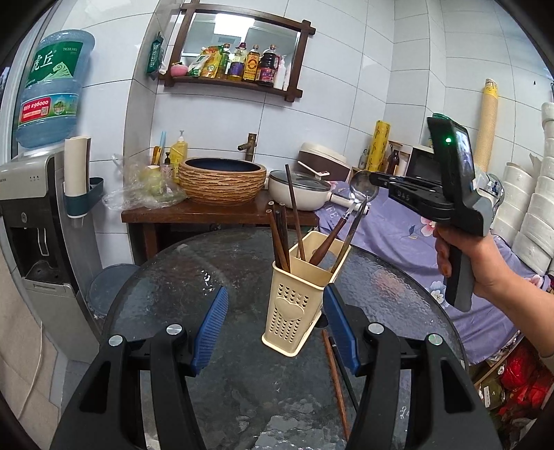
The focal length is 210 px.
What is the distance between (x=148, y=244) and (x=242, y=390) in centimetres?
69.7

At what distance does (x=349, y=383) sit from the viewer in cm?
25.8

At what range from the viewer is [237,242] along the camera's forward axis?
0.60 meters

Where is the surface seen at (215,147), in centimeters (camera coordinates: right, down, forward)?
(-33.1, -46.8, 106.2)

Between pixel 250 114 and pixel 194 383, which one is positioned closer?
pixel 194 383

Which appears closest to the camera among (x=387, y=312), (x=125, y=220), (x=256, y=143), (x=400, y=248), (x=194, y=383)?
(x=194, y=383)

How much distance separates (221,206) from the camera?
81.0cm

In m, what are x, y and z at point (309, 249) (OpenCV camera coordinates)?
(0.056, 0.027, 0.354)

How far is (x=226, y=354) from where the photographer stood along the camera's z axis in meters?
0.28

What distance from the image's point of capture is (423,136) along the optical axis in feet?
3.28

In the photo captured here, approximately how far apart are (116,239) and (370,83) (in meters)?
1.77

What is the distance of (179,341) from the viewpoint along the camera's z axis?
7.3 centimetres

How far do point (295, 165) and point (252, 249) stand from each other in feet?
2.69

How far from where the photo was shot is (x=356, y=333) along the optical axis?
0.08 meters

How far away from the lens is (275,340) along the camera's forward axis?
302 millimetres

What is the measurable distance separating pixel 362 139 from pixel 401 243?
0.87 metres

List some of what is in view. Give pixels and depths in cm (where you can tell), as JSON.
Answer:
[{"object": "desk", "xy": [173, 277], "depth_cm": 41.2}, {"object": "cream utensil holder", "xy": [300, 287], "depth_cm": 23.9}, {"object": "metal spoon", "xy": [360, 189]}]
